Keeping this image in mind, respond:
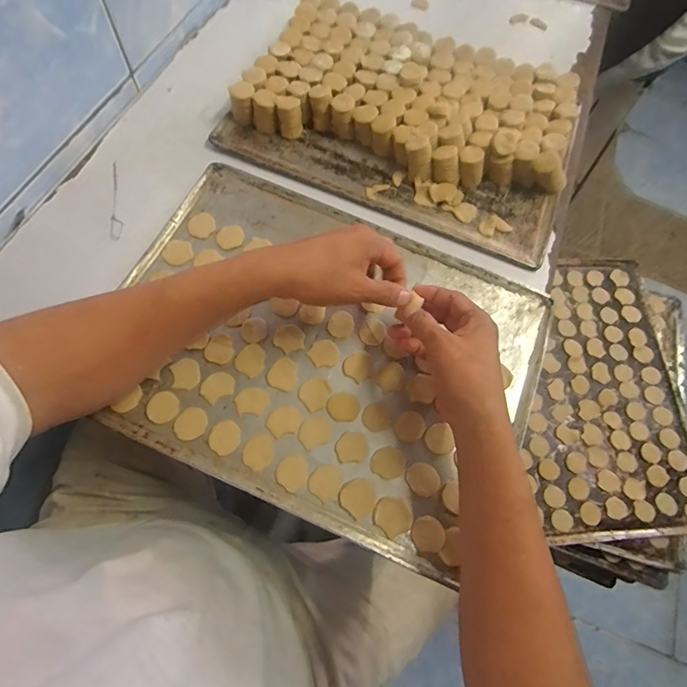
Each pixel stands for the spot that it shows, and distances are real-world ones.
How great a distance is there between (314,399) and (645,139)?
236.4cm

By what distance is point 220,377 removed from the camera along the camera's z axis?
0.406m

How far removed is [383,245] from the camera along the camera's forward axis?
36.4 centimetres

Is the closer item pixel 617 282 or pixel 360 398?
pixel 360 398

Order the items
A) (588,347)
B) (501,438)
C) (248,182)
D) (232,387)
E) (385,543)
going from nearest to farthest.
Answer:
(501,438)
(385,543)
(232,387)
(248,182)
(588,347)

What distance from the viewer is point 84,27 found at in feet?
1.455

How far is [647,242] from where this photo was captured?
1.621m

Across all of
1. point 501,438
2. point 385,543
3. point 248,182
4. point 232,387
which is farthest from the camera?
point 248,182

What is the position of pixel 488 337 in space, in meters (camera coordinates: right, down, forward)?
(0.133, -0.005, 0.360)

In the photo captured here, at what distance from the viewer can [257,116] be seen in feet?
1.717

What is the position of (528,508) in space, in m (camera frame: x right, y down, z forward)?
(0.136, 0.121, 0.288)

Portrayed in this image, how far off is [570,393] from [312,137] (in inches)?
21.74

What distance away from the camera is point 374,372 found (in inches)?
16.70

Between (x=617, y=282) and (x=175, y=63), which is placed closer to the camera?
(x=175, y=63)

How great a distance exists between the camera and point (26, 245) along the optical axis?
1.480ft

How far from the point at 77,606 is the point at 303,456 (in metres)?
0.196

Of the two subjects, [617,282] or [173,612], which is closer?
[173,612]

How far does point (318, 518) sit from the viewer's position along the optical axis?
36.2 cm

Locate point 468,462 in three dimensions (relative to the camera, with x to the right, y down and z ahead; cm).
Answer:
(10.2, 9.7, 32.2)

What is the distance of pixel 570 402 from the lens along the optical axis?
626 mm

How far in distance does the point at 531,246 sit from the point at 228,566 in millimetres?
510

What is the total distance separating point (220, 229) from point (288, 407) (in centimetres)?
23.3

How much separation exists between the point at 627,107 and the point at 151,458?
1.597m
